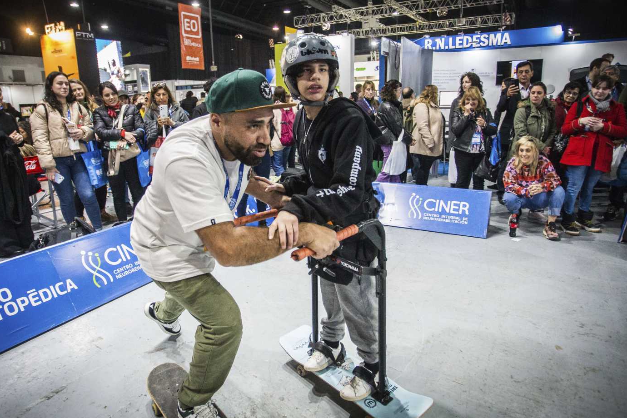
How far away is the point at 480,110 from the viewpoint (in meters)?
5.07

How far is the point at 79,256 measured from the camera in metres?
3.09

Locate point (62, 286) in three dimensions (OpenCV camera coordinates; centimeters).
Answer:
(-210, 64, 293)

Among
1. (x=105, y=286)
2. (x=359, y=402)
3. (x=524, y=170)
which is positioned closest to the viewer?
(x=359, y=402)

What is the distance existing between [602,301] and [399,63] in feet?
24.3

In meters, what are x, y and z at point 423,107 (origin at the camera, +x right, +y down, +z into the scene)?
(1.69, -1.56, 5.48)

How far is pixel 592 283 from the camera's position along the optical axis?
3430mm

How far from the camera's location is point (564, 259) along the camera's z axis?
3.96m

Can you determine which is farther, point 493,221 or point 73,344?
point 493,221

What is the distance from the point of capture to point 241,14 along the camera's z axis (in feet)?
67.7

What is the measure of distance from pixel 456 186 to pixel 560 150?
135cm

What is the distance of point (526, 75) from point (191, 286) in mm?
5599

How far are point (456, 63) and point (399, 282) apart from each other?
8.57 meters

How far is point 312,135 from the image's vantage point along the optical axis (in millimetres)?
1756

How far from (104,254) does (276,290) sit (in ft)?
5.36

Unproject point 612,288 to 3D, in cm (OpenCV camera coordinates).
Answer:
(269, 71, 334)

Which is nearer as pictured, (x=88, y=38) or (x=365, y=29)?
(x=88, y=38)

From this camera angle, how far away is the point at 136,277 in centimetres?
345

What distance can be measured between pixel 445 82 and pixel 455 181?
5.89m

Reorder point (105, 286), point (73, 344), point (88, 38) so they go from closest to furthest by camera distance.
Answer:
point (73, 344), point (105, 286), point (88, 38)

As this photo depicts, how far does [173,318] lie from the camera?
8.00ft

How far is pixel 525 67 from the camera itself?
514 centimetres

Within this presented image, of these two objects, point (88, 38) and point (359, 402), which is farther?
point (88, 38)
